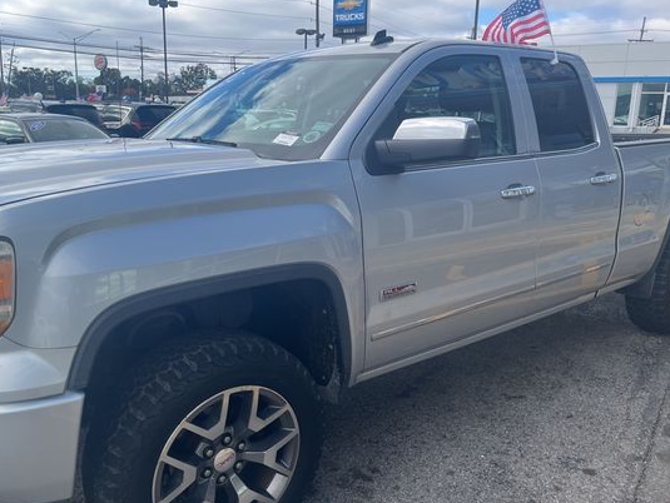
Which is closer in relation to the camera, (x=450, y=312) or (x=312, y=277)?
(x=312, y=277)

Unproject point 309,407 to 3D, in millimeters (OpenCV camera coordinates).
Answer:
(-95, 588, 2569)

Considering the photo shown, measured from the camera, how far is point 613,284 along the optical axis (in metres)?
4.27

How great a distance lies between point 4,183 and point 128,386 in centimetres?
76

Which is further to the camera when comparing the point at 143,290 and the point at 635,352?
the point at 635,352

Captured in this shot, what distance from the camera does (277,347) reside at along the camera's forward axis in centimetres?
247

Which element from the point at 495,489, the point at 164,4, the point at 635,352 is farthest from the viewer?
the point at 164,4

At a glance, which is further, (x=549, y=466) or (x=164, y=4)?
(x=164, y=4)

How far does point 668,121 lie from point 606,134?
39229 millimetres

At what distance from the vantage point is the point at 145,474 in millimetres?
2132

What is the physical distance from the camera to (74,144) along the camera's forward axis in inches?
123

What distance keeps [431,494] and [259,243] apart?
1413 millimetres

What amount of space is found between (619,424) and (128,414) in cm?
262

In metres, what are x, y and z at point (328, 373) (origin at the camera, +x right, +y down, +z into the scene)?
(-0.03, 0.50, 2.79)

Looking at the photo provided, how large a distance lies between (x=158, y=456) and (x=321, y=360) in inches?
32.7

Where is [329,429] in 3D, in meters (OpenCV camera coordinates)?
(-0.03, 0.92, 3.53)

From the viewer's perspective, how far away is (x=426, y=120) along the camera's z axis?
8.80 ft

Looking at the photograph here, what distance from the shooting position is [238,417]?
2417mm

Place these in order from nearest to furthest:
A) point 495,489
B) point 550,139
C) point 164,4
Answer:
point 495,489 → point 550,139 → point 164,4

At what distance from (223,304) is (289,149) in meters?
0.68

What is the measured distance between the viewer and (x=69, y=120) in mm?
10199

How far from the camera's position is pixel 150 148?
2.89 m

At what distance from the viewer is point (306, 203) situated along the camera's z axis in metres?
2.48
